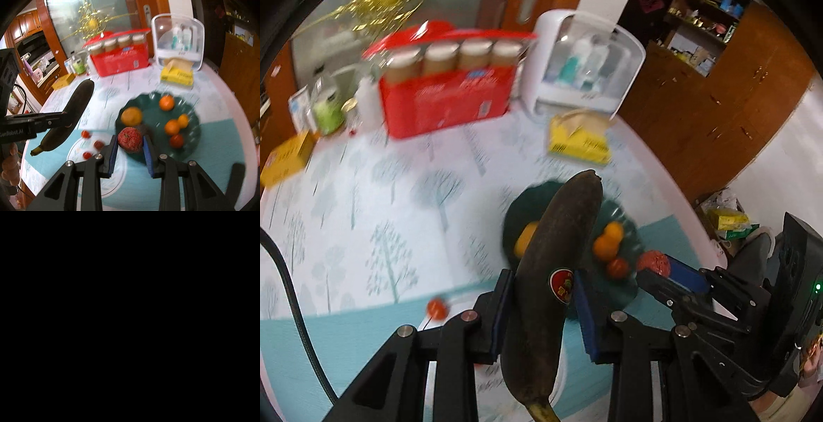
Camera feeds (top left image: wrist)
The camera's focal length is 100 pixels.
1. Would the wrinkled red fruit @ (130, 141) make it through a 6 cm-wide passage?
yes
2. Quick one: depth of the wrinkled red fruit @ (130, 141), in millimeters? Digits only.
105
